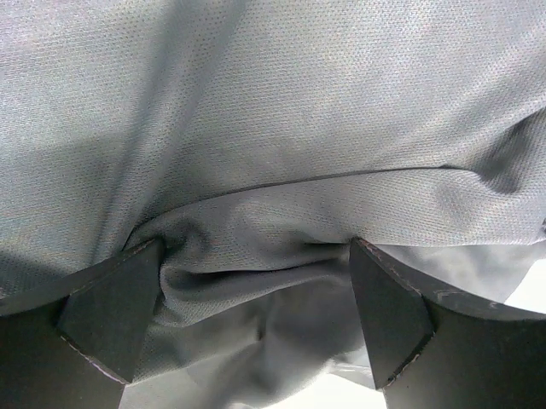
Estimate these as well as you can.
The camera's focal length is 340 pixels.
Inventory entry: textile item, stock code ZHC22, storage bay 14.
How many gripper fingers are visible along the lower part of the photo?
Two fingers
What's the camera's distance to the shirt @ 299,128?
142 mm.
What is the depth value of the surface at 512,178?
155 mm.
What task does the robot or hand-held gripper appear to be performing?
Handling or folding fabric
Less than 100 mm between the lens and the surface at 151,374? Answer yes or no.
No.
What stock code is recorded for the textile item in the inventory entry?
The recorded stock code is ZHC22.
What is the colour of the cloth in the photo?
Grey
